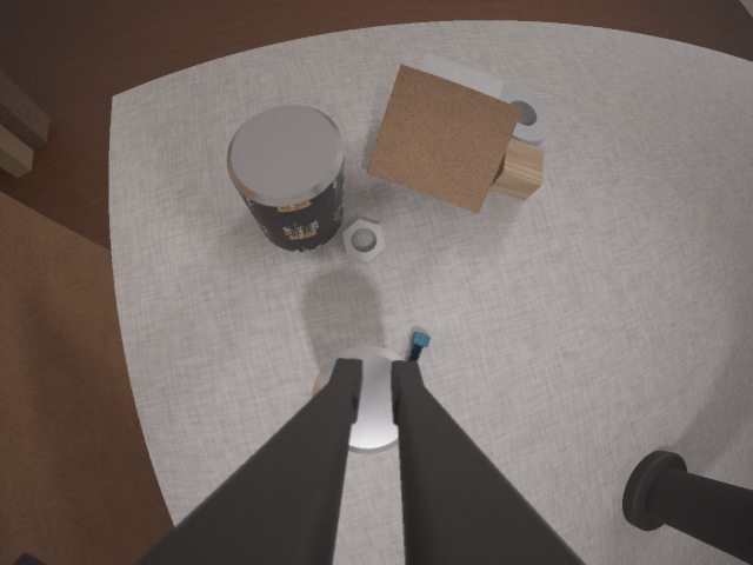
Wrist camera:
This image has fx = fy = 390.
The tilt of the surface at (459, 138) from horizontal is 43°.
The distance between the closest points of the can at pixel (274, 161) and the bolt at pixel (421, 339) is 4.0 in.
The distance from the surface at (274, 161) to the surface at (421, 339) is 6.8 in.
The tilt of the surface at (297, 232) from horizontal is 90°.
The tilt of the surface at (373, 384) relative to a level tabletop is 0°.
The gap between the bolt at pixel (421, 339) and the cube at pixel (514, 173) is 5.9 in.
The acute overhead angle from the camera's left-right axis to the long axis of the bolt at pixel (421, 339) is 70°.
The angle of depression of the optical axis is 78°.
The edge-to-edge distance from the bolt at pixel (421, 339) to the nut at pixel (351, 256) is 2.6 in.
